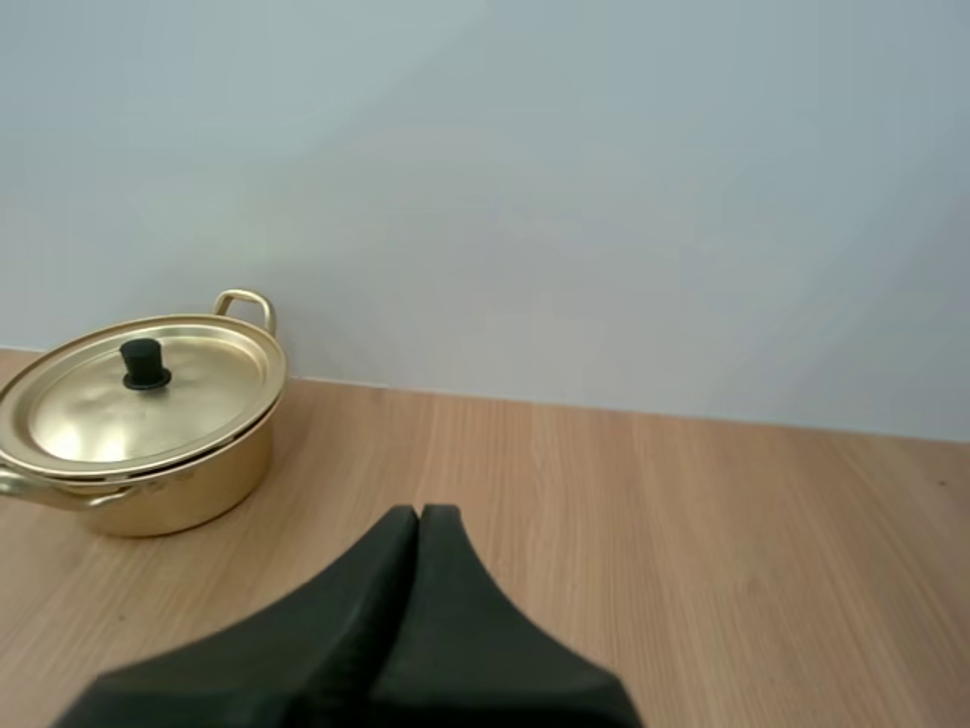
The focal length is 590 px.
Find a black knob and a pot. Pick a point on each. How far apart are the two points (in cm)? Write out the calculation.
Black knob: at (140, 352), depth ≈ 35.5 cm
Pot: at (137, 428), depth ≈ 33.6 cm
Gap across the image ≈ 4.5 cm
Depth gap = 35.5 − 33.6 = 1.9 cm
Straight-line distance = √(gap across the image² + depth gap²) = √(4.5² + 1.9²) = 4.9 cm
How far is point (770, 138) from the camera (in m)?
0.370
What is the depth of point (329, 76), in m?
0.369
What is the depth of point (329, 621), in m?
0.067
